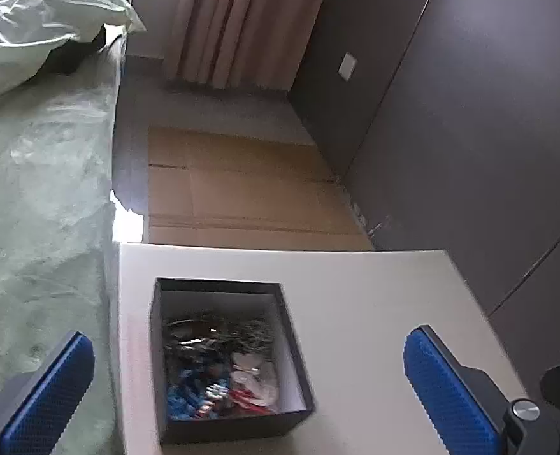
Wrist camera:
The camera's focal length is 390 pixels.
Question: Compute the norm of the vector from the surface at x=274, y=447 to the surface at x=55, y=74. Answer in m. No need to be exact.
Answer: approximately 0.67m

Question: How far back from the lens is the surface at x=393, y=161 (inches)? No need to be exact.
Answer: approximately 47in

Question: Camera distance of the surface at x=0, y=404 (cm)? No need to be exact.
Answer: approximately 6cm

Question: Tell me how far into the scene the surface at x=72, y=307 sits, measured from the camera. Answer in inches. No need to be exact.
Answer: approximately 12in

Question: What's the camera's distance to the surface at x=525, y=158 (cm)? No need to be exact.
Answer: approximately 75cm

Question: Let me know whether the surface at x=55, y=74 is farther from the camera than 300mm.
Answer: yes

